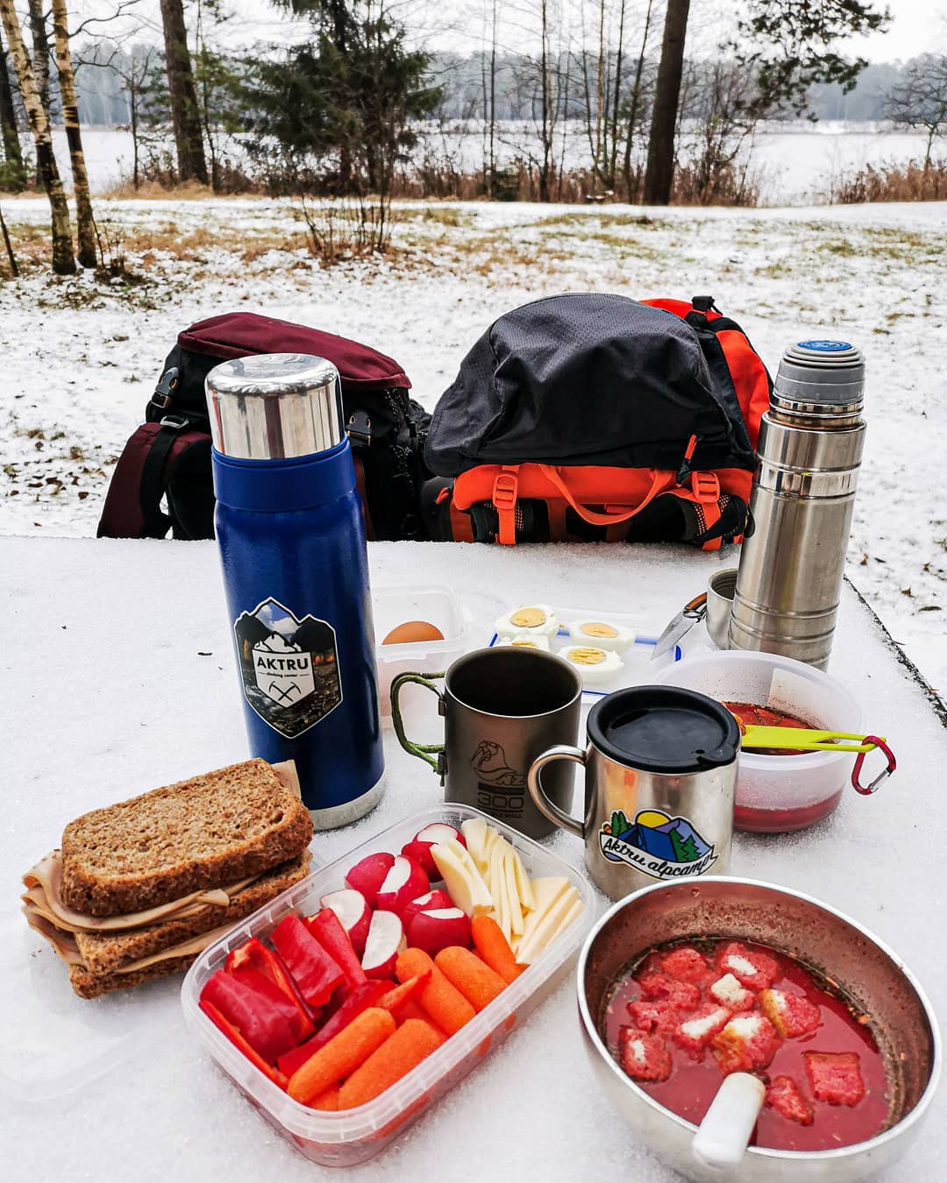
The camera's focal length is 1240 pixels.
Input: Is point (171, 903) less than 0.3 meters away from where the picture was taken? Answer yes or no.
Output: no
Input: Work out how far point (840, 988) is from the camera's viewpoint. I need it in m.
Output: approximately 0.555 meters
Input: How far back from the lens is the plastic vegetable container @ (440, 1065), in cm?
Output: approximately 52.9 centimeters
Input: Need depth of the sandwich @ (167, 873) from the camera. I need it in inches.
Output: approximately 23.4 inches
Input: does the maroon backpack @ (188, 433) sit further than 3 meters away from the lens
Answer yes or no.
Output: no
